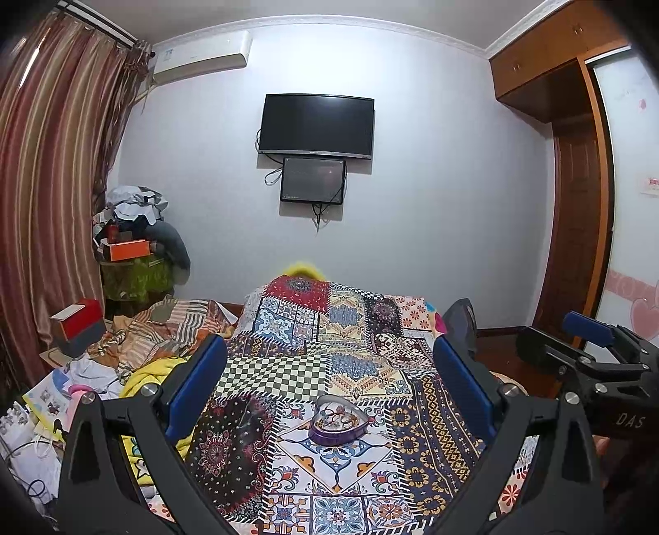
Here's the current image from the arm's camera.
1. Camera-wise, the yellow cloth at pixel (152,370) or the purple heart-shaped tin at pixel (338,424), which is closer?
purple heart-shaped tin
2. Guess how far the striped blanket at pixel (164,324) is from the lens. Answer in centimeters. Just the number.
95.0
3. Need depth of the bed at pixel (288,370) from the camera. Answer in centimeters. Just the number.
49.4
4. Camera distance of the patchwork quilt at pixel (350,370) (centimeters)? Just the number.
51.1
